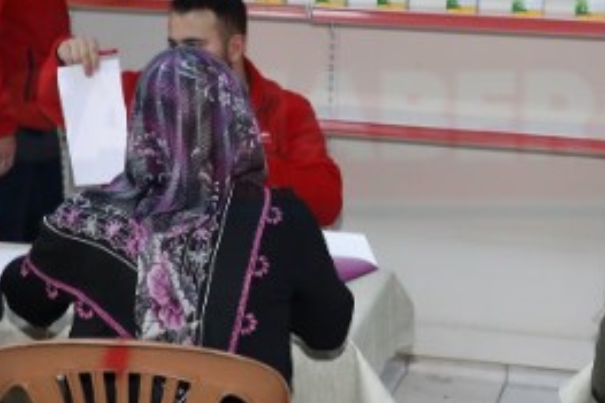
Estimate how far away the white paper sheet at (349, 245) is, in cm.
259.2
